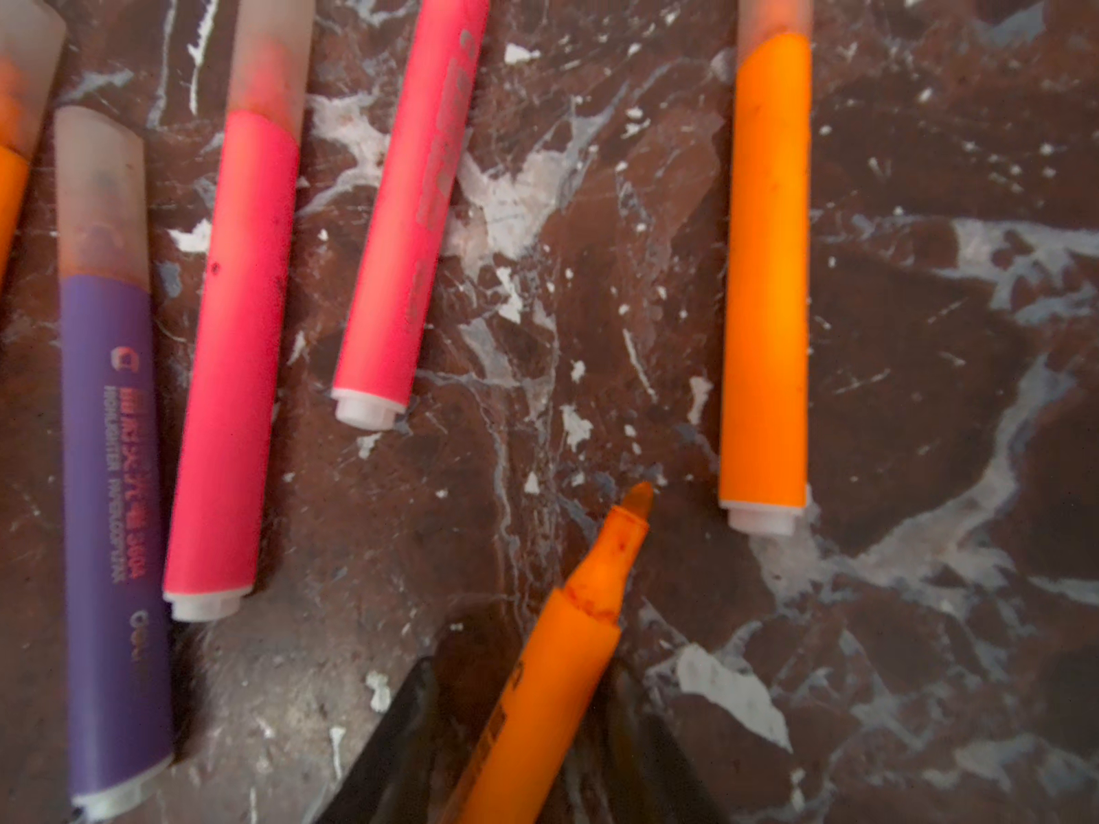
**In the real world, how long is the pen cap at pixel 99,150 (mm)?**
Best guess, 35mm.

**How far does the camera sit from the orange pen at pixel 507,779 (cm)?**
8.3cm from the camera.

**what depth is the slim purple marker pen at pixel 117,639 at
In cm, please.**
I'd estimate 8.9cm.

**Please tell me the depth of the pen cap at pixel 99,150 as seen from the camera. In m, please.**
Looks like 0.102m.

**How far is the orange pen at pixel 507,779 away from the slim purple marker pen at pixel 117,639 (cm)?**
I'd say 7.8cm.

